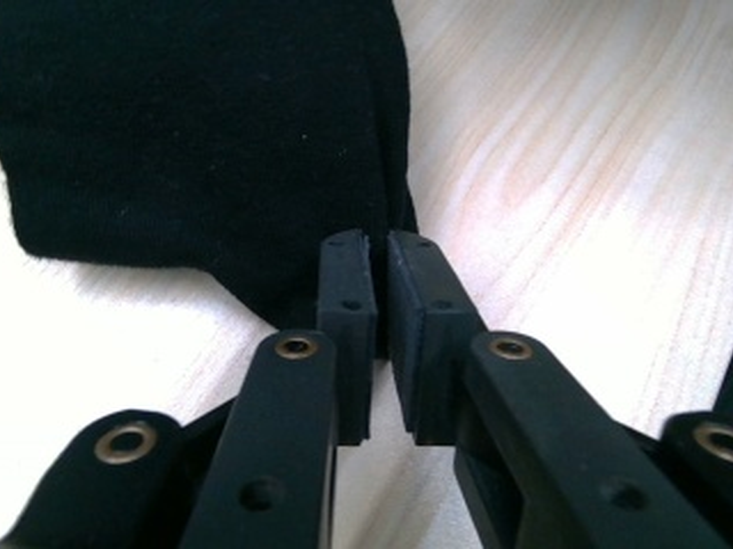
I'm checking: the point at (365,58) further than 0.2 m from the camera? no
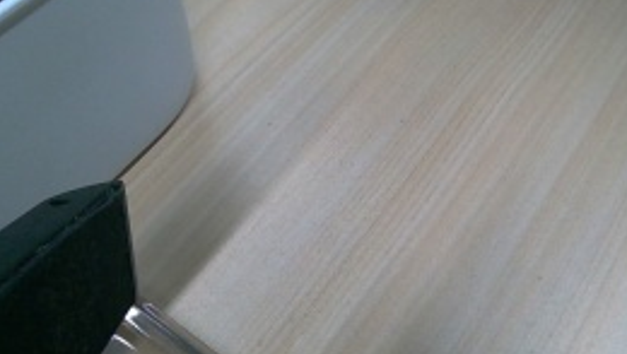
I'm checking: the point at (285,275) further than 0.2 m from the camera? no
